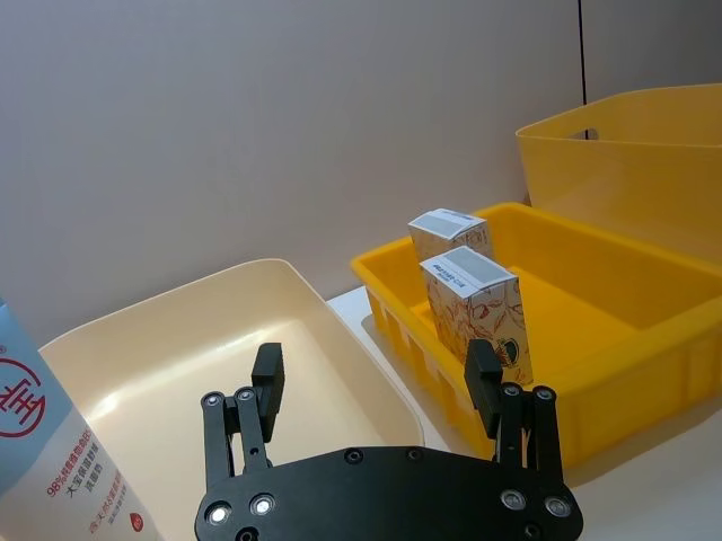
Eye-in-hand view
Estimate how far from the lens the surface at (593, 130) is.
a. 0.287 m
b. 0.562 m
b
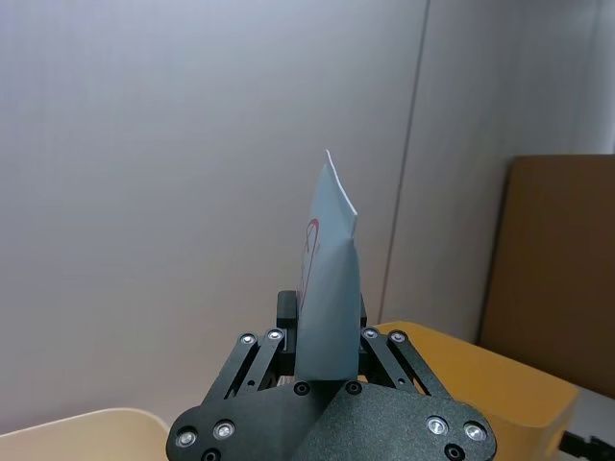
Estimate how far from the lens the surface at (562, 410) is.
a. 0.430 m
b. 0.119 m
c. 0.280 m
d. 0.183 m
a
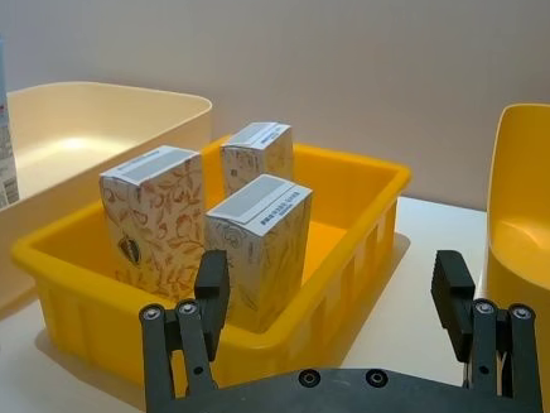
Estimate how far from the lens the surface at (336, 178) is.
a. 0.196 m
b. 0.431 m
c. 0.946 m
b
